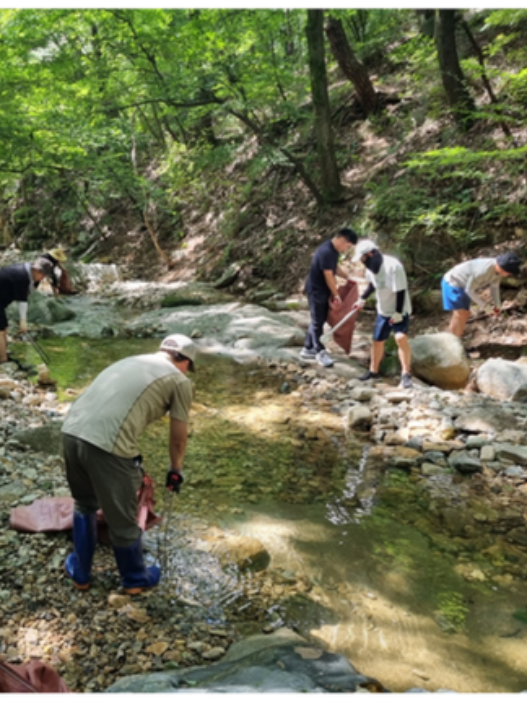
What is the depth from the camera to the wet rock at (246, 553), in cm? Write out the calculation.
Opposite edges: (222, 556), (270, 556)
Physical span across the view: about 34.2 cm
Span in the image = 270 - 222 = 48 px
Focal length: about 500 px
Distance from the camera = focal length * physical span / span in the image = 500 * 34.2 / 48 = 356.2 cm
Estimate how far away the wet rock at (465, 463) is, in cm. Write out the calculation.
Opposite edges: (448, 463), (481, 463)
Physical span across the view: about 31.5 cm
Span in the image = 481 - 448 = 33 px
Distance from the camera = focal length * physical span / span in the image = 500 * 31.5 / 33 = 477.3 cm
